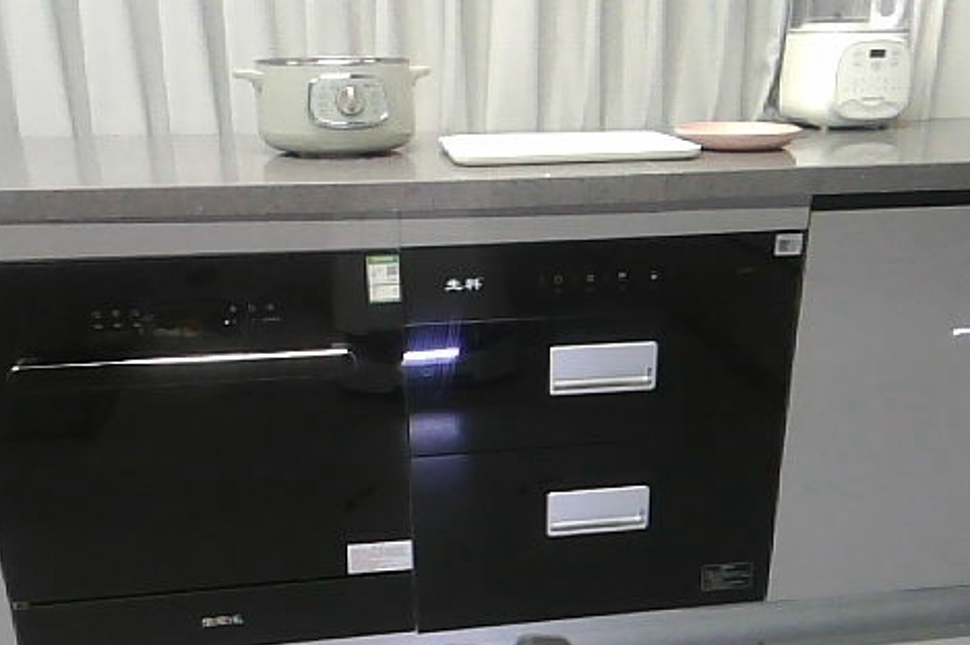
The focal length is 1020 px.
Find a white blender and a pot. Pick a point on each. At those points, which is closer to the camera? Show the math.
White blender: pixel (844, 77), depth ≈ 180.9 cm
Pot: pixel (344, 104), depth ≈ 149.6 cm
Comparison: 149.6 < 180.9
Closer to the camera: pot
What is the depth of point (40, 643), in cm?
152.7
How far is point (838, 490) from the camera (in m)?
1.664
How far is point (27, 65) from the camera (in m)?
1.801
